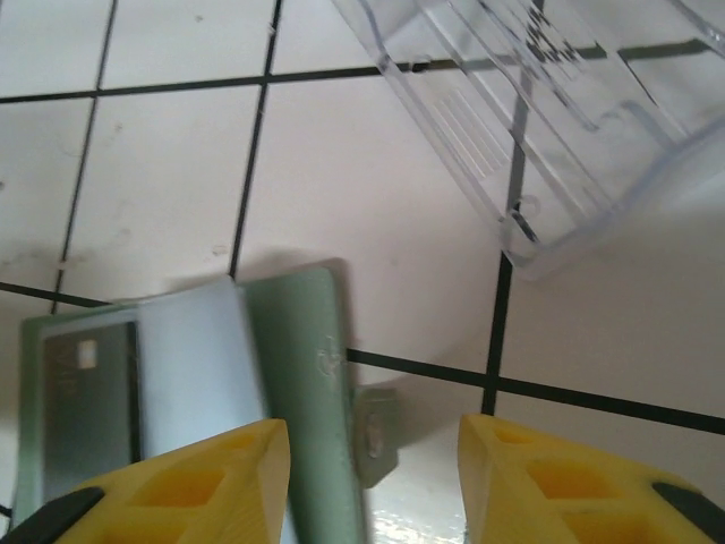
Q1. Which of these two is further from the camera: the surface at (242, 247), the surface at (374, 349)?
A1. The surface at (242, 247), it's more distant.

Q2. How far off is the dark card at (85, 409) from the surface at (694, 70) in cm?
A2. About 23.8cm apart.

Q3. Looking at this photo, what's the depth of the dark card at (85, 409) in cm?
A3. Roughly 17.9cm.

Q4. What's the distance to the surface at (179, 218) from the camera position in cm?
A4. Somewhere near 18.6cm.

Q5. Please determine how far apart the surface at (557, 393) and the surface at (611, 40) are. Measure in cm.
A5. Roughly 10.4cm in a straight line.

